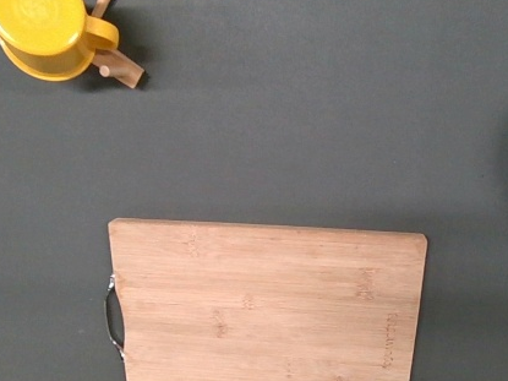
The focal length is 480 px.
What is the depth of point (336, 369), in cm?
53.2
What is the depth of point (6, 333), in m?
0.577
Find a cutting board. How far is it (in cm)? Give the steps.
Position in the image: (256, 322)
Endpoints: (122, 317), (416, 333)
Apparent size = sqrt((416 - 122)^2 + (333 - 317)^2) = 294 px
Actual size: about 32.7 cm
Depth = focal length * actual size / apparent size = 480 * 32.7 / 294 = 53.4 cm
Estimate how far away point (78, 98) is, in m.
0.472
